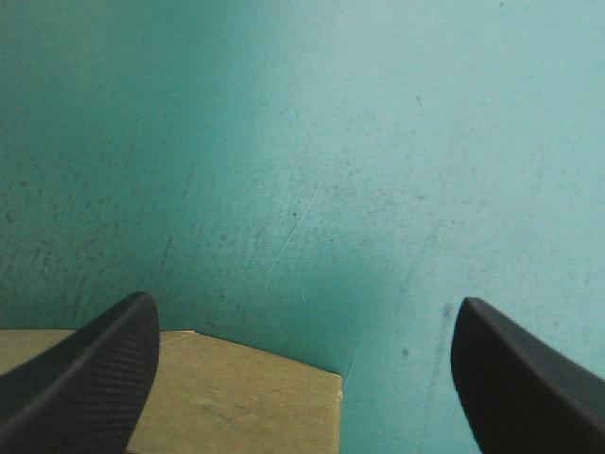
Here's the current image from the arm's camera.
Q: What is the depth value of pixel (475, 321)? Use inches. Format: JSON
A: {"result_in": 4.2}
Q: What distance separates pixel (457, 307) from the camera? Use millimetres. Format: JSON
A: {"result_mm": 308}
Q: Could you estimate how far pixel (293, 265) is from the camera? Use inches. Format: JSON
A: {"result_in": 12.6}
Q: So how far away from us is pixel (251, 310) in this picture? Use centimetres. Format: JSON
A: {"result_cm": 31.9}
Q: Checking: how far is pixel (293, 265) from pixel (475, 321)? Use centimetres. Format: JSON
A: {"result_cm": 21.8}
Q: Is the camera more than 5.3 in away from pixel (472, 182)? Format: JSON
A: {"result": true}
